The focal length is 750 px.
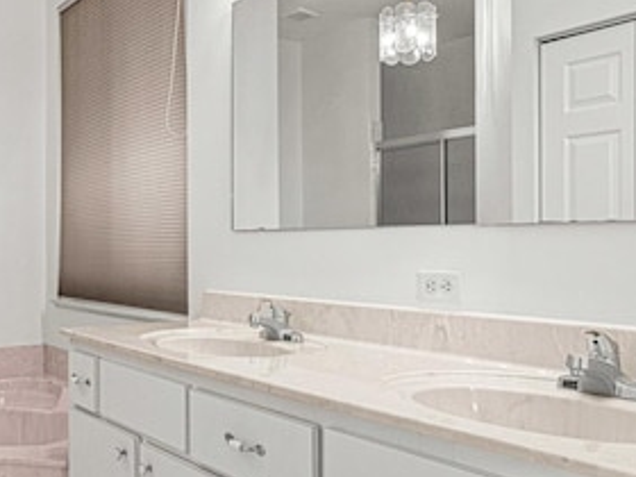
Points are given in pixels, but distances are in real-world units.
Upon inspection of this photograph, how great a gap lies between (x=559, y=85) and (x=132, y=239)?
1724mm

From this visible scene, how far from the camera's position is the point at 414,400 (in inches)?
51.5

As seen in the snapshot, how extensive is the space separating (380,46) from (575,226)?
69 centimetres

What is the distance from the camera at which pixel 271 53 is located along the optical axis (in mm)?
2200

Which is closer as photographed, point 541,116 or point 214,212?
point 541,116

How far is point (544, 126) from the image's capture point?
5.20ft

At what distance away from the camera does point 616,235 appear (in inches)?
58.4

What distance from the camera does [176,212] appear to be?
102 inches

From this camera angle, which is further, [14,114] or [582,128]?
[14,114]

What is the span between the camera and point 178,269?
8.42ft

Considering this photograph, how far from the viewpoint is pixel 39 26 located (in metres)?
3.40

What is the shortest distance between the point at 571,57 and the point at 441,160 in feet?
1.13

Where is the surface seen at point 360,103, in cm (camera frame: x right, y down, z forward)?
(10, -35, 199)

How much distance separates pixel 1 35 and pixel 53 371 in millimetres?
1579

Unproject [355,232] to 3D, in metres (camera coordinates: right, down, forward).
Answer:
(0.09, -0.01, 1.96)

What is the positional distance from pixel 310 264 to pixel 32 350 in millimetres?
1878

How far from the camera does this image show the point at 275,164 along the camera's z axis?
86.1 inches

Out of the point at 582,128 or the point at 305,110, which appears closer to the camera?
the point at 582,128

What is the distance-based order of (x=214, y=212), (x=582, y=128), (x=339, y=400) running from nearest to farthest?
1. (x=339, y=400)
2. (x=582, y=128)
3. (x=214, y=212)

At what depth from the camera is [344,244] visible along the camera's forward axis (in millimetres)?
1986

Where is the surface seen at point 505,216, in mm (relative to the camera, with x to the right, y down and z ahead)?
(371, -44, 1635)

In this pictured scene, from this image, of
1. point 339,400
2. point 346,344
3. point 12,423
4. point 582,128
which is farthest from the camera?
point 12,423

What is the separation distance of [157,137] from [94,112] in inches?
21.3
